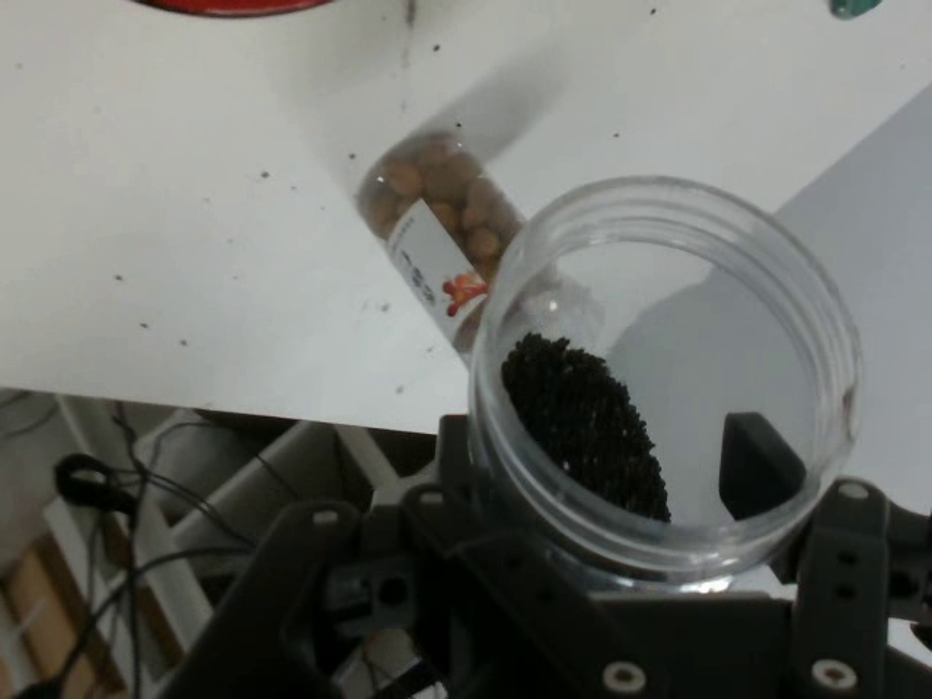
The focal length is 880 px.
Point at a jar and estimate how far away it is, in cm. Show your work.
Pixel: (444, 222)
Edges: (402, 272), (503, 196)
Apparent span = √((503 - 402)² + (272 - 196)²) = 126 px
Physical span ≈ 5.9 cm
Distance = focal length × physical span / apparent span = 880 × 5.9 / 126 = 41.2 cm
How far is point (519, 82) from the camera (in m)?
0.43
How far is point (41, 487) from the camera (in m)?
1.57
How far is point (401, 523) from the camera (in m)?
0.14
